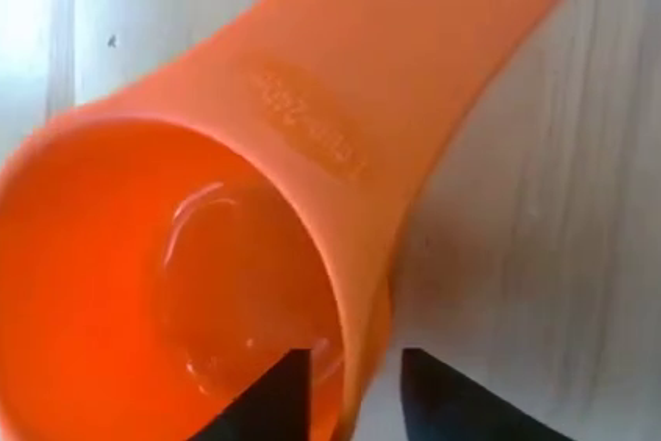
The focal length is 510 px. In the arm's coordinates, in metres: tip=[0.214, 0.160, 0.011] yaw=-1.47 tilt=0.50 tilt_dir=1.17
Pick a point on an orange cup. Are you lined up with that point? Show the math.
Orange cup: at (194, 211)
Spot straight below the gripper: (391, 351)
Gap right in the image ≈ -0.049 m
Gap up in the image ≈ 0.036 m
Image right, in the arm's axes = (cos(yaw), sin(yaw)) = (cos(-1.47), sin(-1.47)) = (0.101, -0.995)
Image up, in the arm's axes = (-sin(yaw), cos(yaw)) = (0.995, 0.101)
Move = gap right × image right + gap up × image up = -0.049 × (0.101, -0.995) + 0.036 × (0.995, 0.101) = (0.031, 0.052) m
New position = tip + move = (0.214, 0.160) + (0.031, 0.052) = (0.245, 0.212) m
Length of the move = √(0.031² + 0.052²) = 0.061 m
Lined up (within 0.02 m)? 0.061 ≥ 0.02, so no
